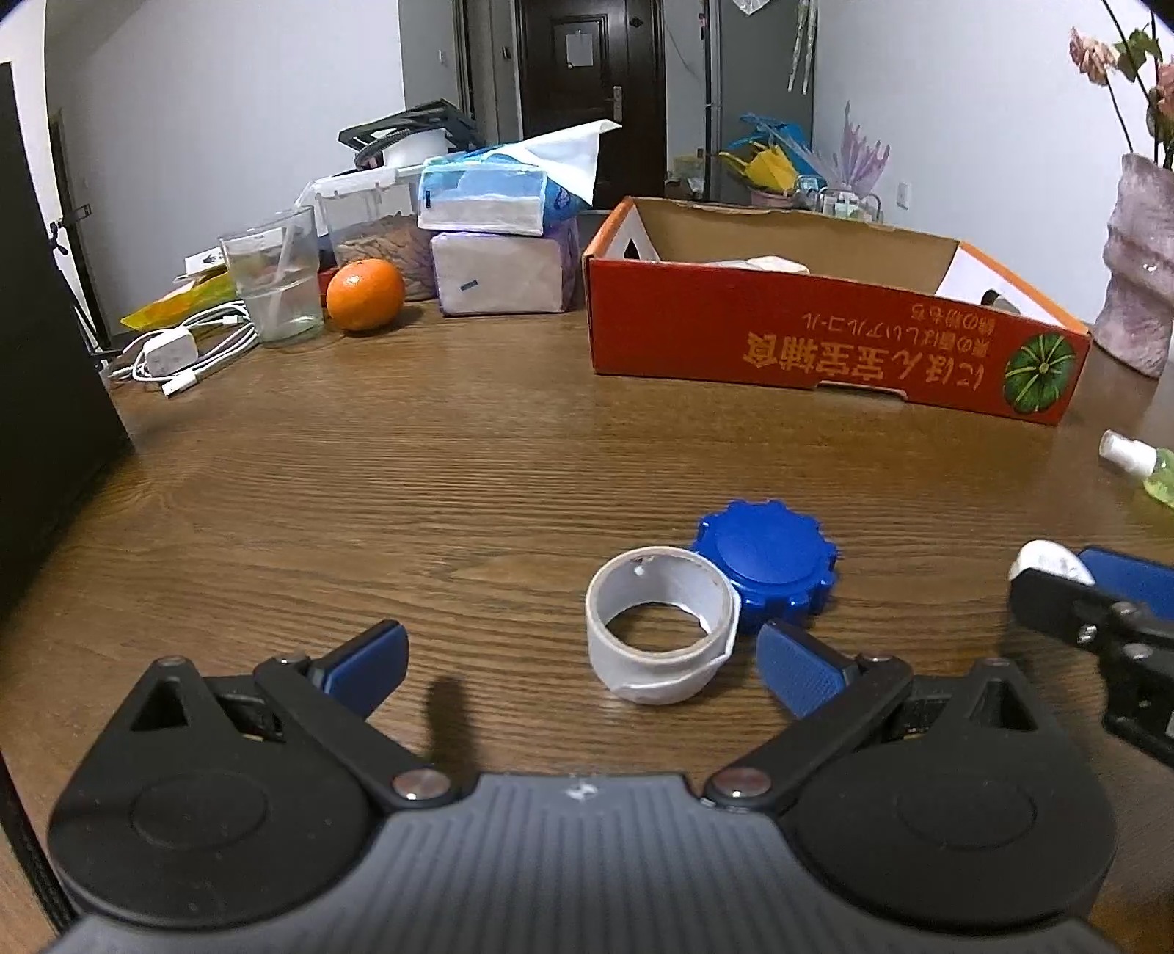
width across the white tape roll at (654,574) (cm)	4
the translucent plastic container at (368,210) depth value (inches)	15
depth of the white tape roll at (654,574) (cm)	17
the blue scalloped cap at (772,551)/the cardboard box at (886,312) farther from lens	cardboard box
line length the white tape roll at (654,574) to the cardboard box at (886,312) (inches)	8
